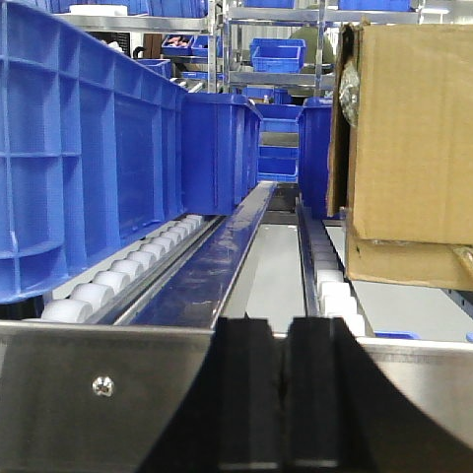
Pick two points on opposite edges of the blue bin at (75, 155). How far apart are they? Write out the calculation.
Physical size ≈ 15.7 cm
Edges: (75, 29), (75, 274)
Apparent size = 274 − 29 = 245 px
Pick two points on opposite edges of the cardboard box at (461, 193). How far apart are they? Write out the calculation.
Physical size ≈ 18.5 cm
Edges: (461, 26), (461, 289)
Apparent size = 289 − 26 = 263 px
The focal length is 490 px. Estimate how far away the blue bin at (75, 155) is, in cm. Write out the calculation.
Distance = focal length × physical size / apparent size = 490 × 15.7 / 245 = 31.4 cm
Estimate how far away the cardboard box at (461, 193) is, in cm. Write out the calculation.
Distance = focal length × physical size / apparent size = 490 × 18.5 / 263 = 34.5 cm
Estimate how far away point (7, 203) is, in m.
0.265
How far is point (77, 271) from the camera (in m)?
0.321
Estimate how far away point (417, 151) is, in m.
0.344
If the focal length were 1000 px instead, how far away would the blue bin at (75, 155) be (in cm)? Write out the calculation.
Distance = focal length × physical size / apparent size = 1000 × 15.7 / 245 = 64.1 cm
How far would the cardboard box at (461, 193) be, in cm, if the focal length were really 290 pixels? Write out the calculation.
Distance = focal length × physical size / apparent size = 290 × 18.5 / 263 = 20.4 cm
